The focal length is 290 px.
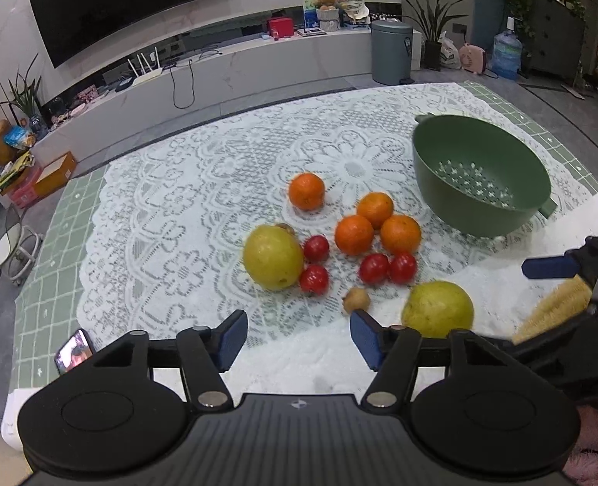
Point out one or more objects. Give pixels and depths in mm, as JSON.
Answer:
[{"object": "phone", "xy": [74, 350], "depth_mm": 269}]

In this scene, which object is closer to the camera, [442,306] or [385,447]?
[385,447]

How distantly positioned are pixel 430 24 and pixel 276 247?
224.1 centimetres

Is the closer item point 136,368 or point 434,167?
point 136,368

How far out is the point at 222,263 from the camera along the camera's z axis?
0.34 metres

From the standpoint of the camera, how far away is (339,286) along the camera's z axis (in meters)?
0.30

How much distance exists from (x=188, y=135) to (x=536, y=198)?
25.06 inches

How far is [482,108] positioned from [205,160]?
0.63m

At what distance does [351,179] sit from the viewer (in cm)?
40.3

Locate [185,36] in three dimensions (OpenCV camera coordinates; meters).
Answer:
(-0.745, -1.367, 1.430)

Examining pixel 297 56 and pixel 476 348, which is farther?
pixel 297 56

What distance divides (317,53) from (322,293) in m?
1.72

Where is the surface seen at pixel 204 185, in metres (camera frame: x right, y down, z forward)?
(-0.151, -0.091, 0.437)

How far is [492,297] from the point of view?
0.27 m

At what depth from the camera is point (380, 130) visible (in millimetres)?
481

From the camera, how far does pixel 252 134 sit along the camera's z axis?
517 mm

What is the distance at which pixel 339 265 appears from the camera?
12.59 inches

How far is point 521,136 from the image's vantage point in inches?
17.76
